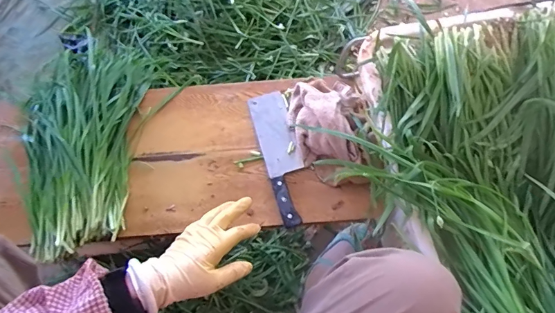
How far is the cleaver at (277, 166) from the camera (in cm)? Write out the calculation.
Edges: (264, 94), (299, 225)
True size: about 25.0 cm
Size in the image = sqrt((299 - 264)^2 + (225 - 94)^2) = 136 px
Focal length: about 400 px
Distance from the camera = focal length * true size / size in the image = 400 * 25.0 / 136 = 73.5 cm
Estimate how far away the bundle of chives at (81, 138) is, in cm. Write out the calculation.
Edges: (97, 41), (50, 261)
True size: about 40.5 cm
Size in the image = sqrt((97 - 50)^2 + (261 - 41)^2) = 225 px
Distance from the camera = focal length * true size / size in the image = 400 * 40.5 / 225 = 72.0 cm
